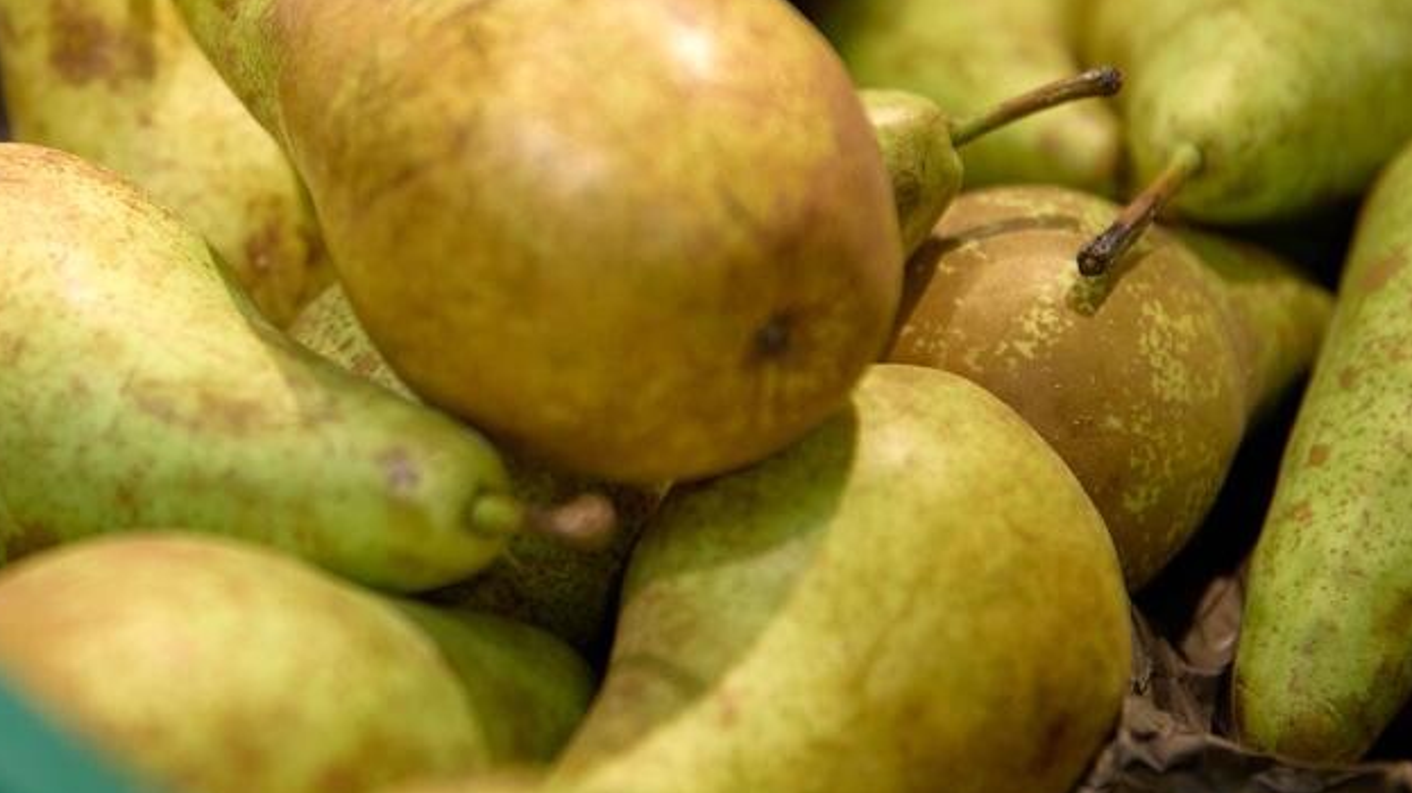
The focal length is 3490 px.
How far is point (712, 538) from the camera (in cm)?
45.9
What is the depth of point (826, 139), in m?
0.437
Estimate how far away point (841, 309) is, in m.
0.440
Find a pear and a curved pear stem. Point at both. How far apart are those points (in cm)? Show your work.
Pear: pixel (84, 386), depth ≈ 46.2 cm
Curved pear stem: pixel (1039, 100), depth ≈ 50.5 cm
Gap in the image plane ≈ 14.0 cm
Depth gap = 50.5 - 46.2 = 4.3 cm
Straight-line distance = √(gap in the image plane² + depth gap²) = √(14.0² + 4.3²) = 14.6 cm
